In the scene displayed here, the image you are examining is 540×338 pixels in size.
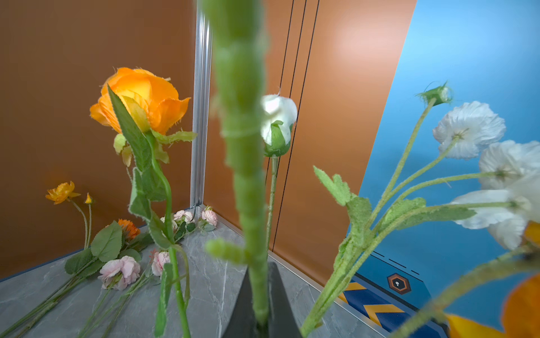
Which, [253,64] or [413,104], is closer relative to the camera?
[253,64]

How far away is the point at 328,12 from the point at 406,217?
0.49m

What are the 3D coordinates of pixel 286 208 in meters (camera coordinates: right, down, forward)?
(0.074, 0.136, 0.607)

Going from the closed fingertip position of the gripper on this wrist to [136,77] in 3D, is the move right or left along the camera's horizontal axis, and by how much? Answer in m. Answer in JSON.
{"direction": "left", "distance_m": 0.106}

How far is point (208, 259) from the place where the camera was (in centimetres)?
56.1

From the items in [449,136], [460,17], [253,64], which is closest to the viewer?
[253,64]

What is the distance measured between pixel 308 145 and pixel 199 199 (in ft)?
1.87

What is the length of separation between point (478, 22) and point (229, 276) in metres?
0.72

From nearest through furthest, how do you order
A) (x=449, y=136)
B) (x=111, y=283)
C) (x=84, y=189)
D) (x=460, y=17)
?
1. (x=449, y=136)
2. (x=460, y=17)
3. (x=111, y=283)
4. (x=84, y=189)

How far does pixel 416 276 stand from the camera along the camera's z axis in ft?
1.40

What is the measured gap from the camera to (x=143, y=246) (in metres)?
0.56

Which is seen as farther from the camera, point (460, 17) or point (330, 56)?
point (330, 56)

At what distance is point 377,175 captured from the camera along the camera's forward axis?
44.4 centimetres

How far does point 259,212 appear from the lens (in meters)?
0.05

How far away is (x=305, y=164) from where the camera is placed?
1.794 ft

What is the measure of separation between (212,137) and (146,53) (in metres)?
0.33

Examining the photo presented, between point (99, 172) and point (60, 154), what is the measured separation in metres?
0.10

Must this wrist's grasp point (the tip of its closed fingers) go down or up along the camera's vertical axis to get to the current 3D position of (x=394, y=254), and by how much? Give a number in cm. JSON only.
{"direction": "down", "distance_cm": 15.0}

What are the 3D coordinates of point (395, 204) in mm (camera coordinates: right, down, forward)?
(107, 32, 154)

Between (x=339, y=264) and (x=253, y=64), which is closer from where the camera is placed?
(x=253, y=64)

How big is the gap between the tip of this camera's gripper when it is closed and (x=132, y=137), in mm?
118

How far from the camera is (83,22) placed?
45.7 cm

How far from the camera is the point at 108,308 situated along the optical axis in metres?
0.41

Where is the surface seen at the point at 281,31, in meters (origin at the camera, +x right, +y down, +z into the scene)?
(0.050, -0.344, 0.530)

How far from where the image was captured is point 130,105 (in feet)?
0.49

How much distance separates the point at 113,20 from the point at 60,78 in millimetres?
190

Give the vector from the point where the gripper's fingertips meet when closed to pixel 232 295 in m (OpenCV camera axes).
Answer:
(-0.075, 0.259, 0.378)
